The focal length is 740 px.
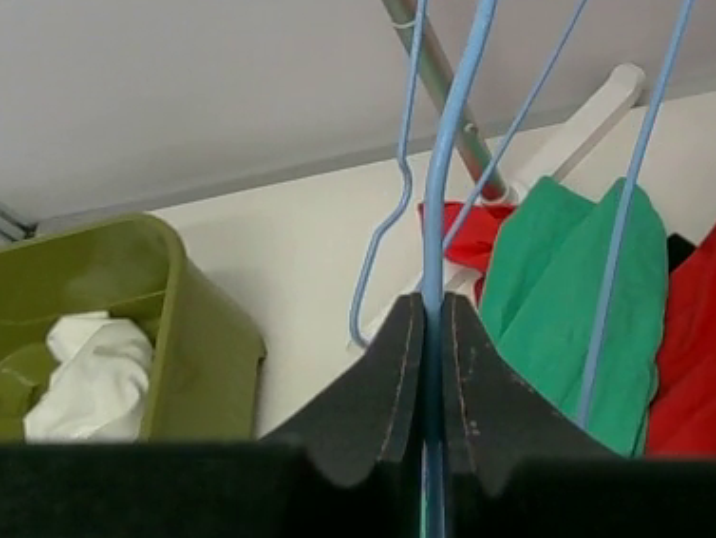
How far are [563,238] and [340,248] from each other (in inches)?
9.90

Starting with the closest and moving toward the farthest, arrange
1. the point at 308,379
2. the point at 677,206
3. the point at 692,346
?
1. the point at 692,346
2. the point at 677,206
3. the point at 308,379

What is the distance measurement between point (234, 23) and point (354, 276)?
0.854ft

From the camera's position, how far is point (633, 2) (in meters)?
0.61

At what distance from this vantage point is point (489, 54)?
68.1 centimetres

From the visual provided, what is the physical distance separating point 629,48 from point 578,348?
0.31 meters

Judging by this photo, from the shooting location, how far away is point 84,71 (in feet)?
2.49

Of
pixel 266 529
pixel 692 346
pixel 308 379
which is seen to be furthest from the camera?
pixel 308 379

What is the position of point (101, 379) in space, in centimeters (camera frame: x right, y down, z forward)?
(-22.9, 9.8, 70.2)

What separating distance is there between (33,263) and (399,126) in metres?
0.38

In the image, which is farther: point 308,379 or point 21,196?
point 21,196

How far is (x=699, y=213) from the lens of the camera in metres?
0.60

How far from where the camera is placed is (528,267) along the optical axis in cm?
58.1

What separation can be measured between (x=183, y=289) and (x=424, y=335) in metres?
0.49

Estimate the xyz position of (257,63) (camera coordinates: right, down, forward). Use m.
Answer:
(-0.096, -0.199, 0.722)

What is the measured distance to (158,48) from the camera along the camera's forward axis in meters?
0.72

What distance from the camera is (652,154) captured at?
0.65m

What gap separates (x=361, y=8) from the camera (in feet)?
2.14

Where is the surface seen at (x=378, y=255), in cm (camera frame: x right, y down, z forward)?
(2.2, -1.4, 72.6)

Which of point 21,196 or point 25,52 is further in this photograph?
point 21,196

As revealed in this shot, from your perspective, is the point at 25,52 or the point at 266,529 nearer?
the point at 266,529

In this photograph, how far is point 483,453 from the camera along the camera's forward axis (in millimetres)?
75
